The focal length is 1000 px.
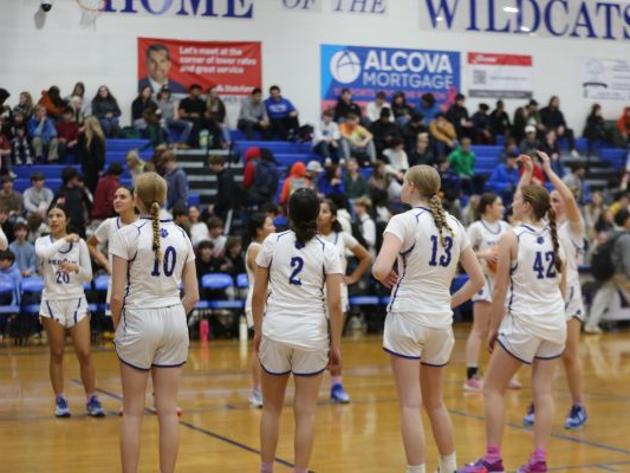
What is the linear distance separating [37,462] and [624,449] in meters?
4.12

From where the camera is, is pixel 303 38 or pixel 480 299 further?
pixel 303 38

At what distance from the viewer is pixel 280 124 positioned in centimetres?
2070

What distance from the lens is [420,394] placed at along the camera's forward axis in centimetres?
566

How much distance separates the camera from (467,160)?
20303 millimetres

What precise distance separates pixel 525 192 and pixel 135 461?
2952 mm

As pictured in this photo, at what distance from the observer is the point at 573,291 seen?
26.2ft

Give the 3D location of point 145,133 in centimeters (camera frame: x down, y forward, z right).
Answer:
(-202, 1953, -330)

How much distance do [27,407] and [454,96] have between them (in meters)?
15.8

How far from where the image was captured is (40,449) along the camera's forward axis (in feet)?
23.7

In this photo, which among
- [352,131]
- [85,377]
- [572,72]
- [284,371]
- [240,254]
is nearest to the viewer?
[284,371]

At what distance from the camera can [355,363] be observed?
12.0 m

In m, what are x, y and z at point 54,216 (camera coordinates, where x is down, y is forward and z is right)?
(-0.16, 8.39, -2.18)

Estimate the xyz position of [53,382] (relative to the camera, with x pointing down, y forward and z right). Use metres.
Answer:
(1.24, 8.53, -2.22)

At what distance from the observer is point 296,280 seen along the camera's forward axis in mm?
5600

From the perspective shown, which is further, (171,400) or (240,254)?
(240,254)

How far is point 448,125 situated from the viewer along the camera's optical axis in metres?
21.0

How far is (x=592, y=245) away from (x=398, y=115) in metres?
5.52

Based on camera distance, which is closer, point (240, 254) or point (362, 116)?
point (240, 254)

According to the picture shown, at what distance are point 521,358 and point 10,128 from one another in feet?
44.1

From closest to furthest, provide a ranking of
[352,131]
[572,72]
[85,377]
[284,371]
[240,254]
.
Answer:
[284,371], [85,377], [240,254], [352,131], [572,72]

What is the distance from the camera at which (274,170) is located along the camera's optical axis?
1729 cm

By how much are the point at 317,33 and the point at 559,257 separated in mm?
16257
